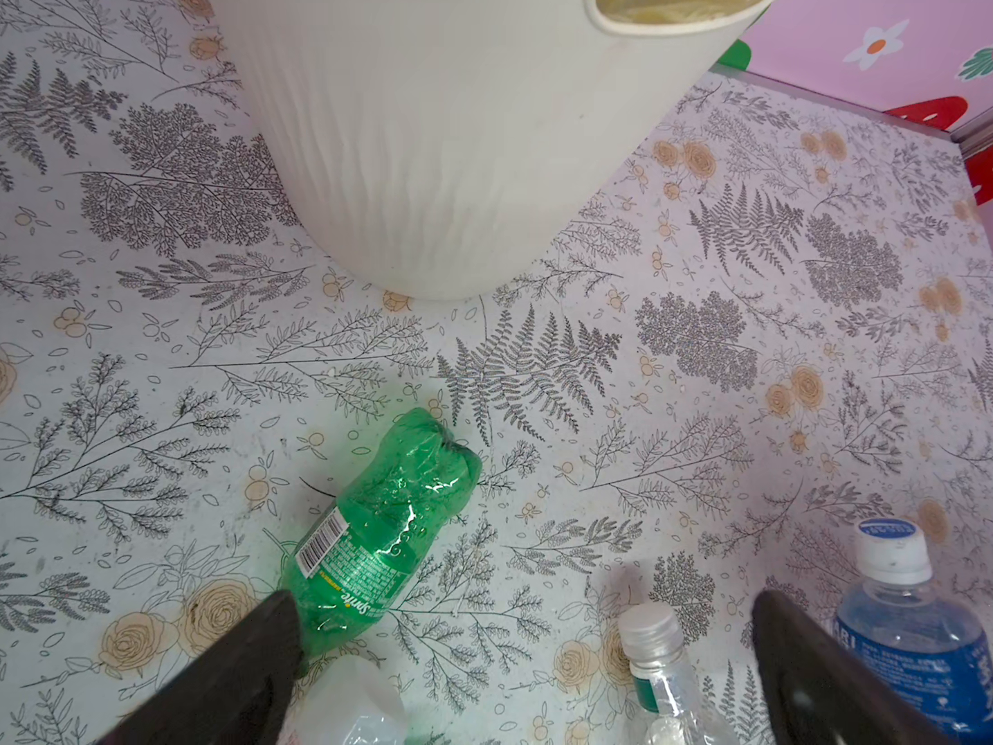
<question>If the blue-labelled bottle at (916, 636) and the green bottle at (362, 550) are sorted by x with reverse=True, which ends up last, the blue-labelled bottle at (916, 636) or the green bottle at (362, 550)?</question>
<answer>the green bottle</answer>
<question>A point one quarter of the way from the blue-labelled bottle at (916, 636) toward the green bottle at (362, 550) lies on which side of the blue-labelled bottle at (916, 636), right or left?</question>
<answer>left</answer>
